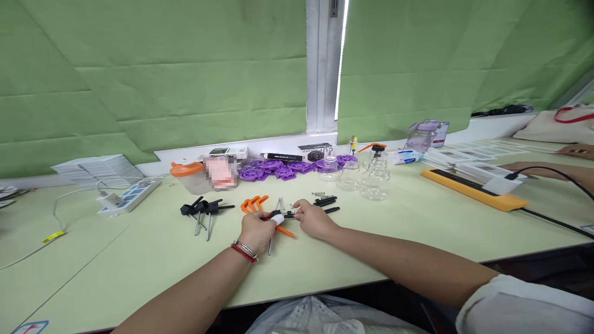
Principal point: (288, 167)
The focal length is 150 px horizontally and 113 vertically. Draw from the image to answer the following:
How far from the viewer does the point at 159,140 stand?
1.951 feet

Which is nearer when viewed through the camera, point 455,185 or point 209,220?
point 209,220

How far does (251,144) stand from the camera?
2.214 feet

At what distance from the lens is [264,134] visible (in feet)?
2.18

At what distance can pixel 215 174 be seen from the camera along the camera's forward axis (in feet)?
1.68

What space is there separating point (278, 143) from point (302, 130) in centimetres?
14.1

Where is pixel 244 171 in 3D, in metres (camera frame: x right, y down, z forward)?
(-0.185, 0.023, 0.620)

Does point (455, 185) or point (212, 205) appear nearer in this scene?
point (212, 205)

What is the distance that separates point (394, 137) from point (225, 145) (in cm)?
81.6

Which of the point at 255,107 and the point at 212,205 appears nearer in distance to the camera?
the point at 212,205

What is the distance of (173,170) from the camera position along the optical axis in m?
0.47

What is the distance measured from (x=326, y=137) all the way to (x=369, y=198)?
41.9 centimetres

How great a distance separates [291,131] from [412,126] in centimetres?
53.6

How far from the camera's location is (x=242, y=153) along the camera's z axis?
1.938ft

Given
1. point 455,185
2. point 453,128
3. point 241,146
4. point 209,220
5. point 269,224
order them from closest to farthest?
point 269,224 < point 209,220 < point 455,185 < point 241,146 < point 453,128

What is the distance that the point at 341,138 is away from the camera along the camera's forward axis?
2.296 ft

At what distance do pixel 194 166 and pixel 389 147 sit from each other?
93.4 centimetres

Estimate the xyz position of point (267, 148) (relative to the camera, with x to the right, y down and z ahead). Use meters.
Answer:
(-0.098, -0.118, 0.699)

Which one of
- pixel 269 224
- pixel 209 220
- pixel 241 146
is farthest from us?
pixel 241 146

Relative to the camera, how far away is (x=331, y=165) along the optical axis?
549 millimetres

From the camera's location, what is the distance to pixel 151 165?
0.67 metres

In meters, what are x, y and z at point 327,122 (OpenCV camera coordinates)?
(0.189, -0.291, 0.725)

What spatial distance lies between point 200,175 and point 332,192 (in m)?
0.44
